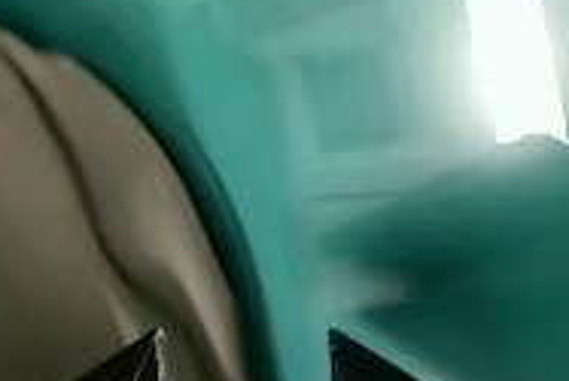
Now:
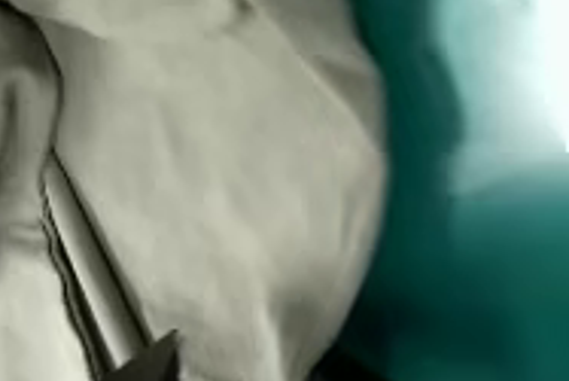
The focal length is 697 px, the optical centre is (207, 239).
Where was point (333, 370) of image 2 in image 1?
on the gripper
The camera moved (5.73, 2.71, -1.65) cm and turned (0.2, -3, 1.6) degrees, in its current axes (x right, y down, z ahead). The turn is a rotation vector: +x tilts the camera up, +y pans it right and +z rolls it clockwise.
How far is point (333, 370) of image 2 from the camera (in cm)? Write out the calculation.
In image 1: it moves with the camera, so can't triangulate
Estimated depth ≈ 13.9 cm
